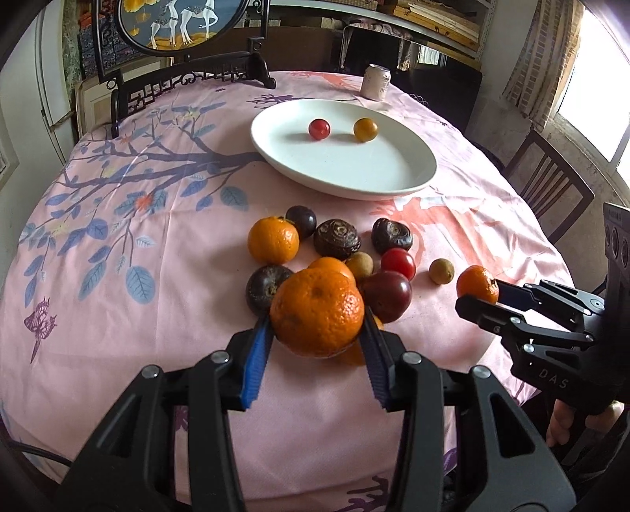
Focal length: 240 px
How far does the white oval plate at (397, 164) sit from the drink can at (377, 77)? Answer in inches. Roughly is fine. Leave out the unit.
13
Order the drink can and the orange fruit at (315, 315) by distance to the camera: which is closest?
orange fruit
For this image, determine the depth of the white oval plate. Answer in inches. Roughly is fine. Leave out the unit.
12
